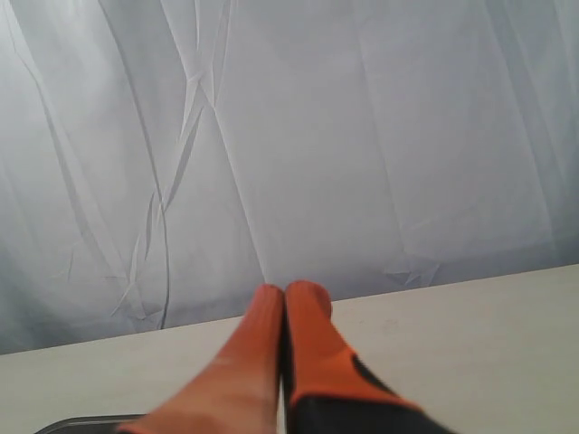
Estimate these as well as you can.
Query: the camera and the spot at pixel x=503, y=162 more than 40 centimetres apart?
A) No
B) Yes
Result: B) Yes
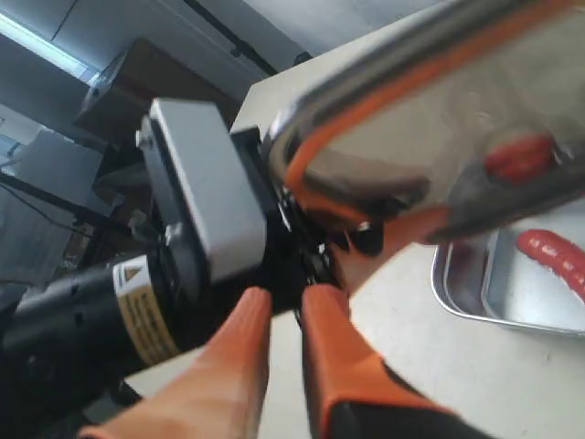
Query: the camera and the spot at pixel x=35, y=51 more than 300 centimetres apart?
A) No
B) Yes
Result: A) No
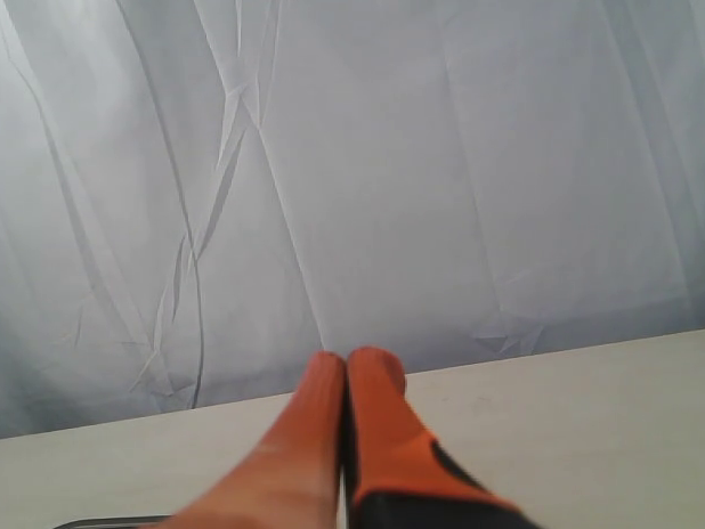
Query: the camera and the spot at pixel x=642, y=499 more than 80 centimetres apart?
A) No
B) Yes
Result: A) No
